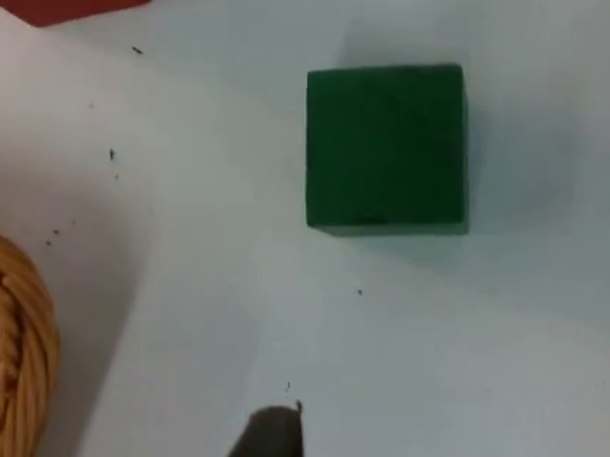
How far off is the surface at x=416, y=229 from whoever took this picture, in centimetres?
Approximately 29 cm
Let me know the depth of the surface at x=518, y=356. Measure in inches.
Approximately 12 in
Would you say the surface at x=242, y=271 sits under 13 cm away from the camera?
No
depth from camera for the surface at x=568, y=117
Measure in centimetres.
Approximately 31 cm
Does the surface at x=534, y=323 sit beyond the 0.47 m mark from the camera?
No
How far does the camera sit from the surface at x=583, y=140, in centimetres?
Approximately 31 cm
